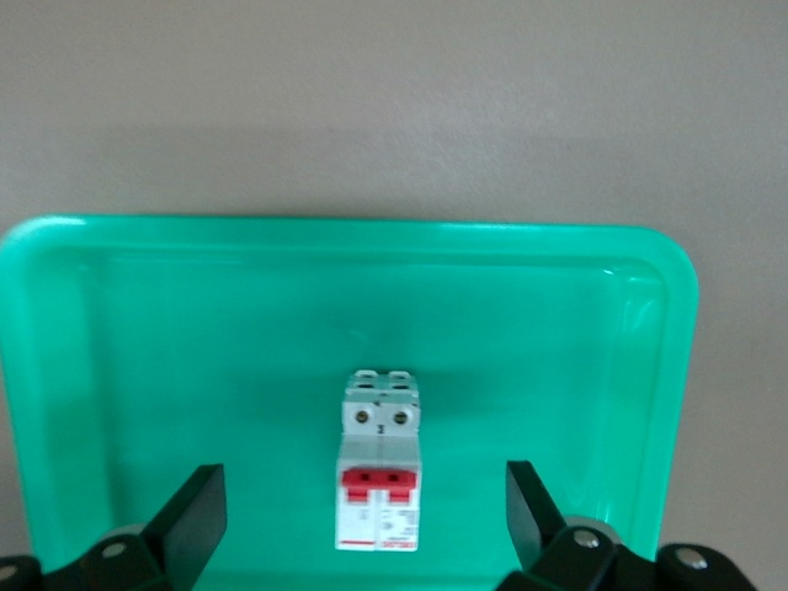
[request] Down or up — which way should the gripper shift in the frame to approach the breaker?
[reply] down
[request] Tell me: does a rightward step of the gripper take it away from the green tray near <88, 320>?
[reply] yes
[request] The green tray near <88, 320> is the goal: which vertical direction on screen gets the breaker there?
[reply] up
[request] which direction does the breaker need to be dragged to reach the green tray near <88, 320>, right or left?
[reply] left
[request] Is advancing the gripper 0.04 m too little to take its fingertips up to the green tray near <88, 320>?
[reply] yes
